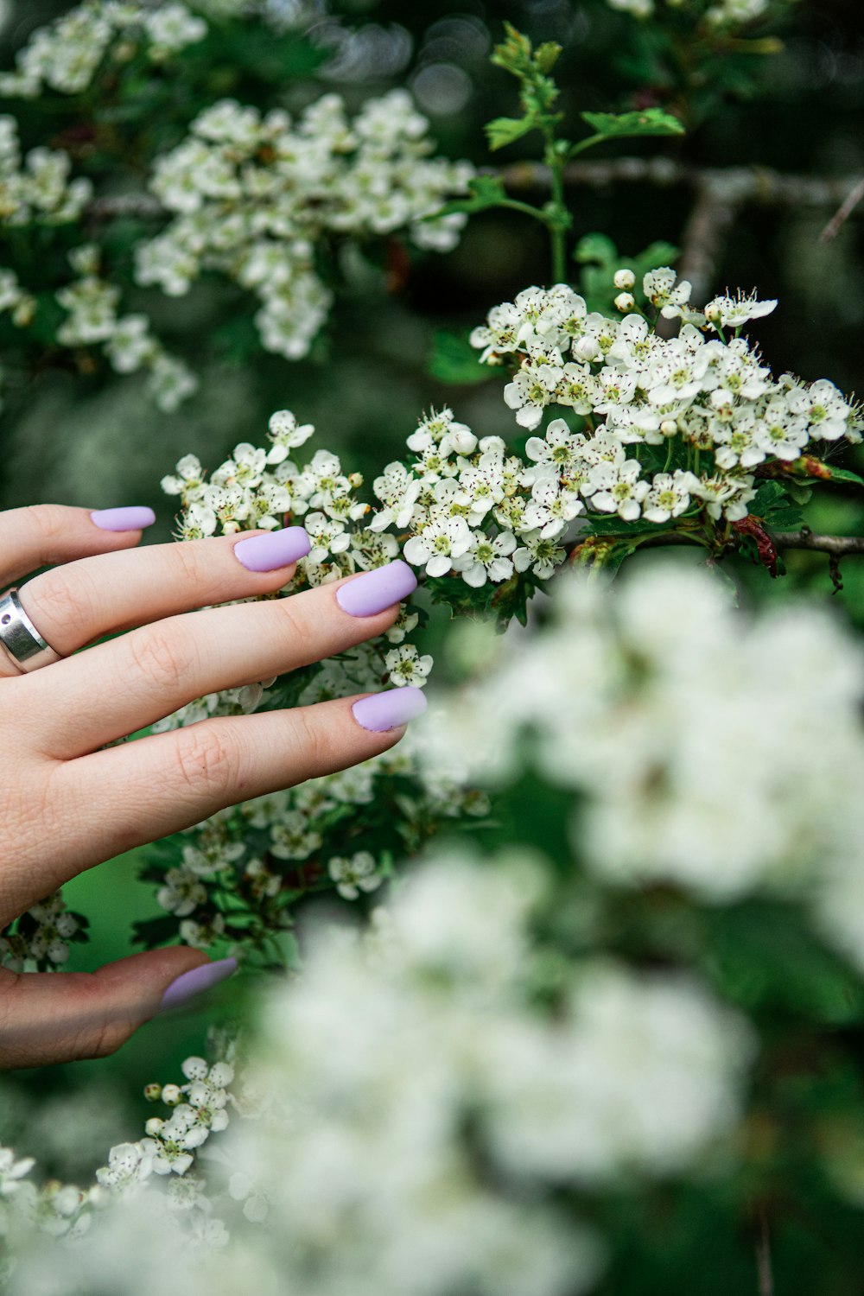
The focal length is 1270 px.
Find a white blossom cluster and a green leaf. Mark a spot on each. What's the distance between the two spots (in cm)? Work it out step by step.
White blossom cluster: at (295, 201), depth: about 37.0 cm
Green leaf: at (631, 124), depth: about 27.5 cm
Gap in the image plane: about 8.5 cm
Depth gap = 37.0 - 27.5 = 9.5 cm
Distance = sqrt(gap in the image plane^2 + depth gap^2) = sqrt(8.5^2 + 9.5^2) = 12.7 cm
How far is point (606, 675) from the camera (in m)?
0.156
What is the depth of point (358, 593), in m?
0.242
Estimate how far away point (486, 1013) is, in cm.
15.2
